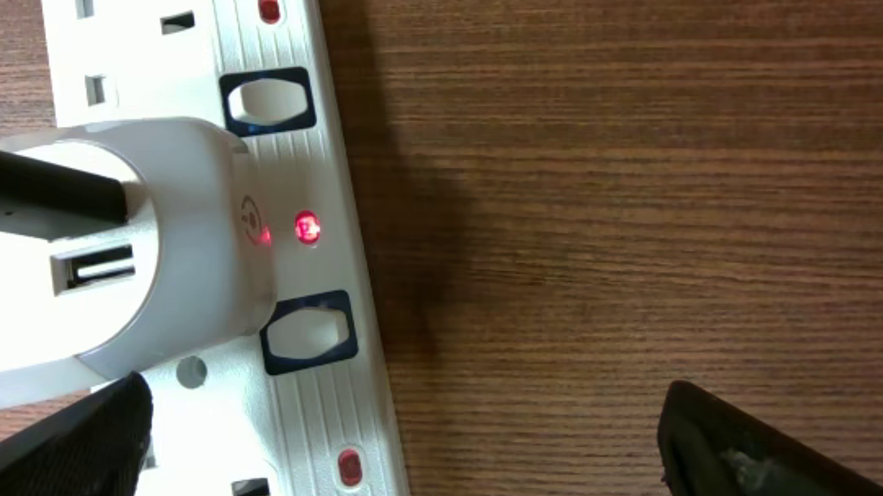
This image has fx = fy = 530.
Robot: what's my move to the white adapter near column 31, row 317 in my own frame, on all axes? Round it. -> Left by 0.06 metres, then up by 0.02 metres, then back by 0.00 metres
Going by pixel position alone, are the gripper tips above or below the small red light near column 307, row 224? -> Below
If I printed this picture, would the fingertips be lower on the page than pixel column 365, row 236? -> Yes
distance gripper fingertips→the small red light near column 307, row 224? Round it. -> About 0.05 metres
